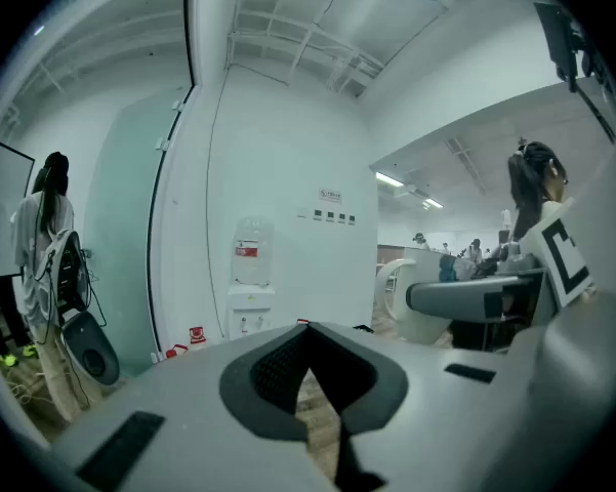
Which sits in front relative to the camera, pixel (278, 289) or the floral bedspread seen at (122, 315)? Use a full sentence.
I don't see the floral bedspread anywhere in the frame.
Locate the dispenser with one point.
(250, 291)
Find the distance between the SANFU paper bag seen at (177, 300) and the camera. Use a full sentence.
I don't see the SANFU paper bag anywhere in the frame.
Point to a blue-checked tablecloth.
I can't see the blue-checked tablecloth here.
